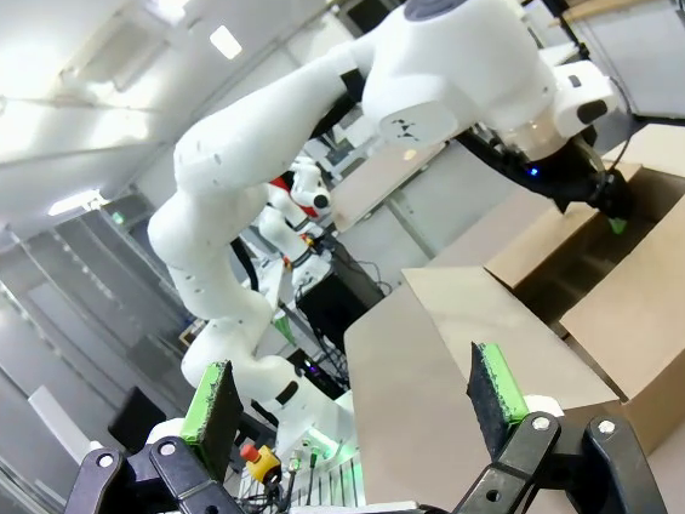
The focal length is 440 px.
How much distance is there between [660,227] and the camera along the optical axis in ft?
1.21

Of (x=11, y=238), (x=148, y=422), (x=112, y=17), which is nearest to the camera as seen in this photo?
(x=112, y=17)

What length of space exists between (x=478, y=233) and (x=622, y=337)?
2.105 ft

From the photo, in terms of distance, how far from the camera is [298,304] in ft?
6.52

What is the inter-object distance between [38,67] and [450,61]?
8.051ft

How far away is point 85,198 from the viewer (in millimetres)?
3720

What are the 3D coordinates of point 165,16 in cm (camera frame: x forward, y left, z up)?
(243.4, 114.6, 157.4)

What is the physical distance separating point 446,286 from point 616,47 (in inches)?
94.95

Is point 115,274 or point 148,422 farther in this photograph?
point 115,274

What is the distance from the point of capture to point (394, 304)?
0.98m

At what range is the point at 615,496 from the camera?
2.75 inches

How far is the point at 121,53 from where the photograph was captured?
95.32 inches

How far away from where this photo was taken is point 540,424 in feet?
0.30

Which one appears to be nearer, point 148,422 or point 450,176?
point 148,422

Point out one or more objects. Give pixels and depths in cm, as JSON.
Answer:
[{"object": "box", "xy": [624, 289], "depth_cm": 36.0}]

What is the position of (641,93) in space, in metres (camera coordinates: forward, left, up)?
(2.083, -1.781, 0.968)

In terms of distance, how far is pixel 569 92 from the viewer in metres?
0.35

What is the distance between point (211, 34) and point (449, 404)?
3.41 meters
